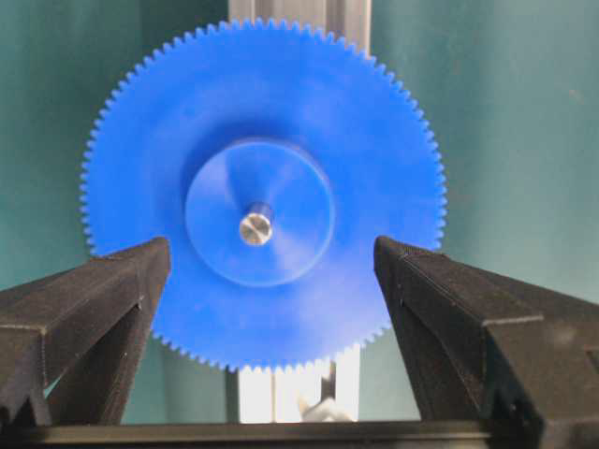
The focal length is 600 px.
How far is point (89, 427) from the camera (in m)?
0.09
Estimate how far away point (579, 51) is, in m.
0.27
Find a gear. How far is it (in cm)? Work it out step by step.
Location: (260, 145)
Edges: (156, 50), (374, 333)
Span in the image = sqrt((374 - 156)**2 + (333 - 50)**2) = 357 px
Actual span ~ 14.3 cm
Depth = focal length * actual span / span in the image = 600 * 14.3 / 357 = 24.0 cm
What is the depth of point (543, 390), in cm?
8.9
